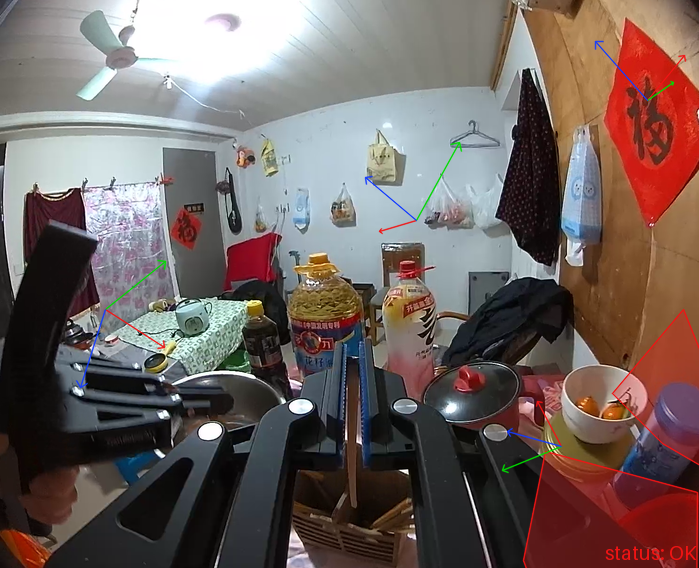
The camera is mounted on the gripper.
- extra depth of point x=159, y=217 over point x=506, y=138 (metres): 0.35
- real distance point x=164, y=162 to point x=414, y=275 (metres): 2.81
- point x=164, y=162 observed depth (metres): 2.23
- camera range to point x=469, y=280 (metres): 2.37
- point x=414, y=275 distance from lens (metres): 0.53
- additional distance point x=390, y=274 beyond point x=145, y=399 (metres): 2.49
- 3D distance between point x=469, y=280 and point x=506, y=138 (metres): 1.27
